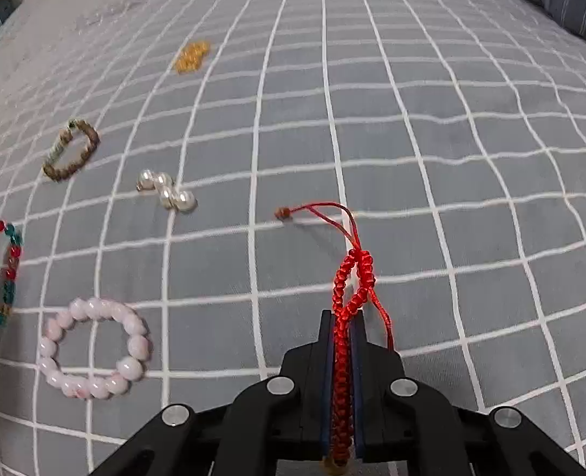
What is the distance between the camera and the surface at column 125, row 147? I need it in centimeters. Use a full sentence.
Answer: The estimated depth of the surface at column 125, row 147 from the camera is 22.3 centimeters.
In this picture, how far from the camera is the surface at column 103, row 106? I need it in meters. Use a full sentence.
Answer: The surface at column 103, row 106 has a depth from the camera of 0.262 meters.
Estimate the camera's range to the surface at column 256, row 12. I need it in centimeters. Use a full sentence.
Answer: Along the camera's viewing axis, the surface at column 256, row 12 is 33.0 centimeters out.
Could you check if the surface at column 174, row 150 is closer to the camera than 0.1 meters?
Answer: No
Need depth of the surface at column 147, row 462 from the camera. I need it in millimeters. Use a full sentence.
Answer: From the lens, the surface at column 147, row 462 is about 54 millimeters away.
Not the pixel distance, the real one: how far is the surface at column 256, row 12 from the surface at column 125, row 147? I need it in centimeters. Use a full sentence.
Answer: The estimated distance from the surface at column 125, row 147 to the surface at column 256, row 12 is 23.8 centimeters.
